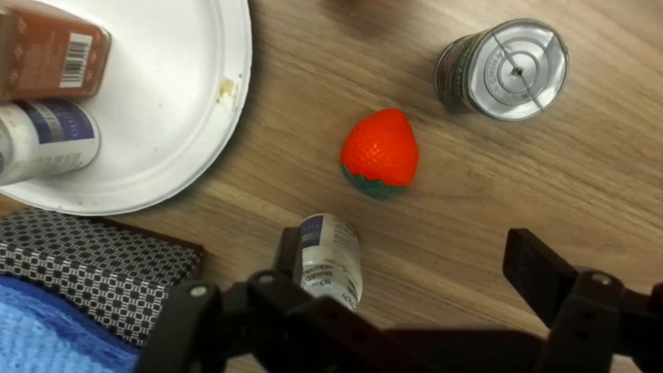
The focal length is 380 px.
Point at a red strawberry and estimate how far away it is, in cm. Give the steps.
Location: (381, 147)
Edges: (365, 117), (391, 194)
Size in the image = sqrt((391 - 365)**2 + (194 - 117)**2) = 81 px
True size ~ 4.7 cm
Distance from the camera = focal length * true size / size in the image = 380 * 4.7 / 81 = 22.0 cm
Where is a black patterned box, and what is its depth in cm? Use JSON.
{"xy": [98, 259], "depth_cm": 21.5}
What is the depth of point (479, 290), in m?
0.274
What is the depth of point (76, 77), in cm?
21.3
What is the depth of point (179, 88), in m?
0.239
